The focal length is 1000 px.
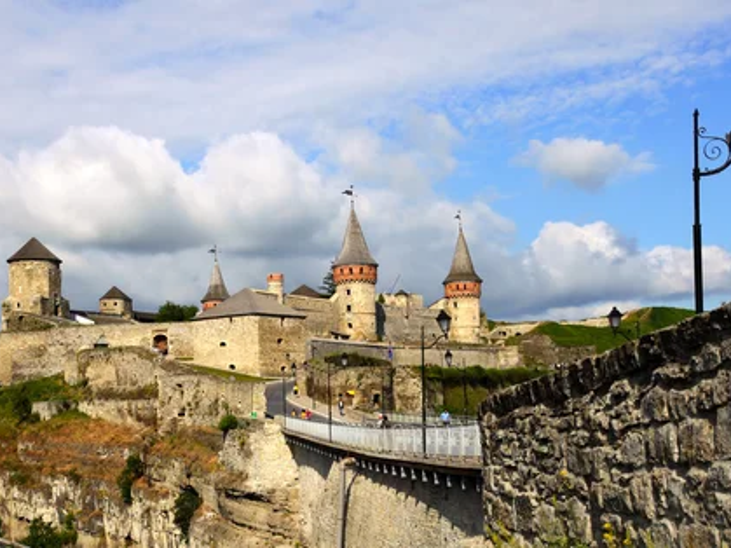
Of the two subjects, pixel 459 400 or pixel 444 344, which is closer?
pixel 459 400

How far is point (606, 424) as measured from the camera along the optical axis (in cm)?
862

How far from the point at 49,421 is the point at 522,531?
51.7 m

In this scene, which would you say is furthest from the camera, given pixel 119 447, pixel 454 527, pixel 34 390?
pixel 34 390

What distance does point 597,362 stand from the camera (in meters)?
8.77

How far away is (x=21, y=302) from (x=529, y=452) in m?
64.4

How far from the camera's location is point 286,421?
3996cm

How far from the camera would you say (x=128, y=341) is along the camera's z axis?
63.9 meters

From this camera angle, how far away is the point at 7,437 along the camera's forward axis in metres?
59.9

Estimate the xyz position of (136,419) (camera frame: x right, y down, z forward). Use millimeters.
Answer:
(-12097, 7713, 52584)

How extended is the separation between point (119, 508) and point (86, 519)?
3292 mm

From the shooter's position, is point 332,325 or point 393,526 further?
point 332,325

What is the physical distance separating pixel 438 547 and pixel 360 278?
5084 cm

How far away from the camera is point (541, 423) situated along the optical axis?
32.9 ft

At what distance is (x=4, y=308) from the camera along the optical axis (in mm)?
69255

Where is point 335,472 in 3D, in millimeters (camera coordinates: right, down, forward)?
(-923, 6146, 30986)

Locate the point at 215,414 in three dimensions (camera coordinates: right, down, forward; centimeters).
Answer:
(-694, 650, 4606)

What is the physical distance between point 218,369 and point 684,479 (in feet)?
173

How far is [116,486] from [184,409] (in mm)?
5667

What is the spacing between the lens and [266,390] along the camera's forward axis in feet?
159

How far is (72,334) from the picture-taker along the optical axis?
6454cm

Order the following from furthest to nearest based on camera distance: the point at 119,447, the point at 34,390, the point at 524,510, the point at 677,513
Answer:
the point at 34,390
the point at 119,447
the point at 524,510
the point at 677,513

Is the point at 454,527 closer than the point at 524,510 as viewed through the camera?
No
